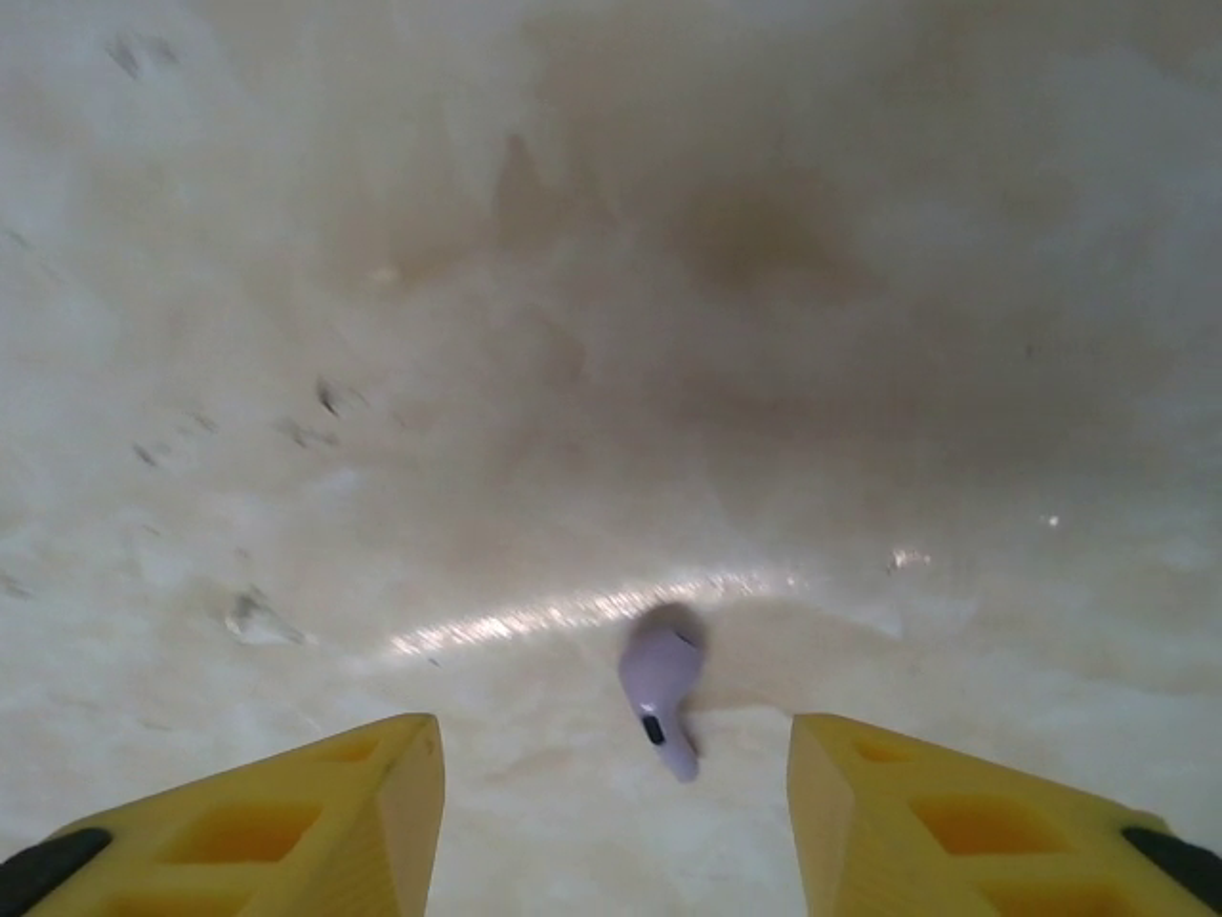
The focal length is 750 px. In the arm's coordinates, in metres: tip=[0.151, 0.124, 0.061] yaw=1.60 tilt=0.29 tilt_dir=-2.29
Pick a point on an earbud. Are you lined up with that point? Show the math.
Earbud: pixel (659, 663)
Going straight down, the gripper lands at: (673, 583)
Error right in the picture ≈ -0.001 m
Error up in the picture ≈ -0.015 m
Picture right, in the arm's axes = (cos(yaw), sin(yaw)) = (cos(1.60), sin(1.60)) = (-0.029, 1.000)
Picture up, in the arm's axes = (-sin(yaw), cos(yaw)) = (-1.000, -0.029)
Move = error right × picture right + error up × picture up = -0.001 × (-0.029, 1.000) + (-0.015) × (-1.000, -0.029) = (0.015, -0.001) m
Target = tip + move = (0.151, 0.124) + (0.015, -0.001) = (0.166, 0.123) m
Distance to move = √(0.015² + (-0.001)²) = 0.015 m
Lined up (within 0.02 m)? 0.015 < 0.02, so yes
